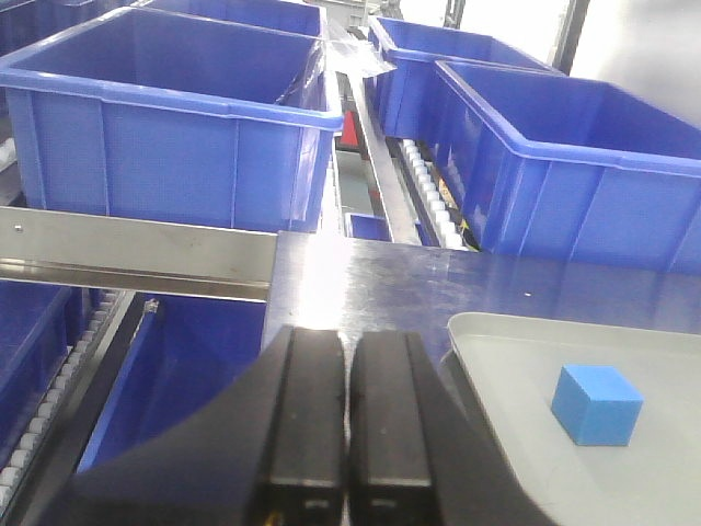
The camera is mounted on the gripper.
Question: What's the distance between pixel [287, 76] and pixel [389, 283]?
(A) 0.570 m
(B) 0.192 m
(C) 0.396 m
(D) 0.276 m
Answer: A

Question: Is it pixel [287, 76] or pixel [452, 502] that's closer to the camera?
(A) pixel [452, 502]
(B) pixel [287, 76]
Answer: A

Question: Depth of pixel [265, 427] from the viewer?
(A) 0.081 m
(B) 0.169 m
(C) 0.019 m
(D) 0.039 m
Answer: A

Question: Tell me how much more distant pixel [389, 283] is than pixel [362, 396].
(A) 0.435 m
(B) 1.721 m
(C) 1.088 m
(D) 0.688 m
Answer: A

Question: If I'm looking through this camera, how far away is pixel [216, 32]?
(A) 0.939 m
(B) 0.437 m
Answer: A

Question: How far is pixel [482, 470] from me, looking through this camera?
(A) 0.077 m
(B) 0.160 m
(C) 0.331 m
(D) 0.687 m
Answer: A

Question: Estimate the real-world distance between pixel [482, 470] and pixel [362, 396].
(A) 0.012 m
(B) 0.026 m
Answer: B

